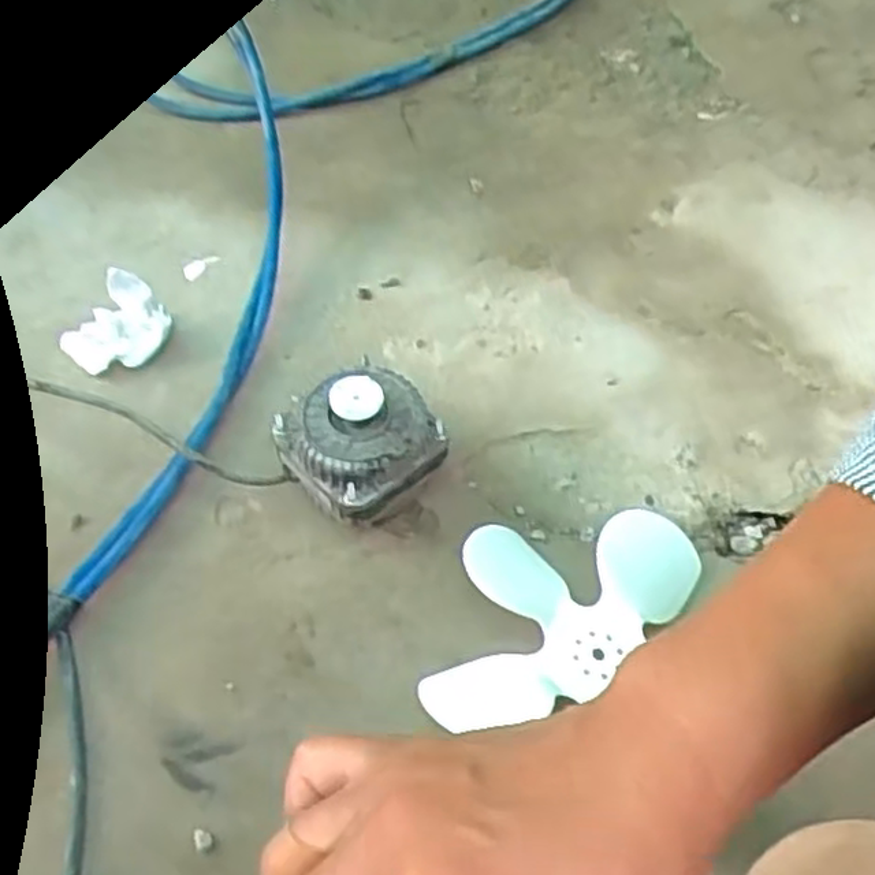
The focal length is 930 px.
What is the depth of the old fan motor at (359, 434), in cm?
55.6
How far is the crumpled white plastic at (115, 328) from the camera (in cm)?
62.8
